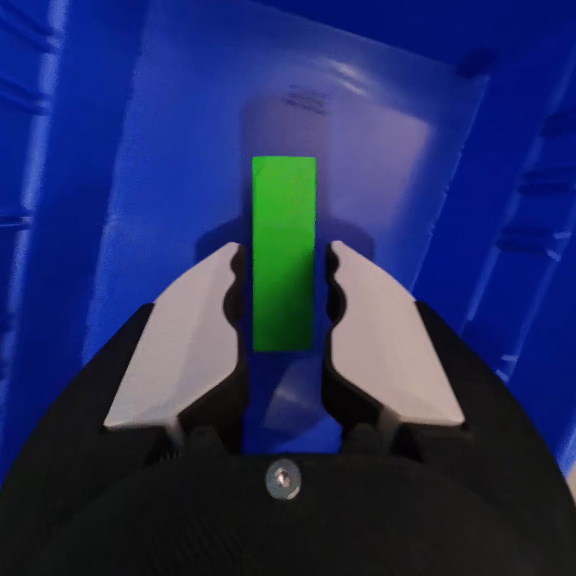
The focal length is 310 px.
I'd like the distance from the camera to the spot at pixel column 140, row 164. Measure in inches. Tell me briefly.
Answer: The spot at pixel column 140, row 164 sits about 6.5 inches away.
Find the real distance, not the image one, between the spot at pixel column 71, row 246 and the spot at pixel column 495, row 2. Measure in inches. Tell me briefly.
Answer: About 8.6 inches apart.
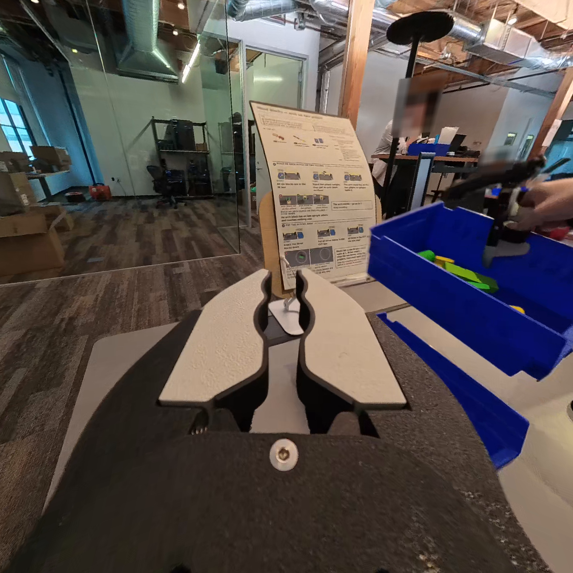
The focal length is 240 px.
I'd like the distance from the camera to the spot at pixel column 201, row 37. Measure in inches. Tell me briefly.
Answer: The spot at pixel column 201, row 37 sits about 107.9 inches away.
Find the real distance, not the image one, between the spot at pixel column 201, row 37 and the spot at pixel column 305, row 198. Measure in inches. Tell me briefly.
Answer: About 140.8 inches apart.
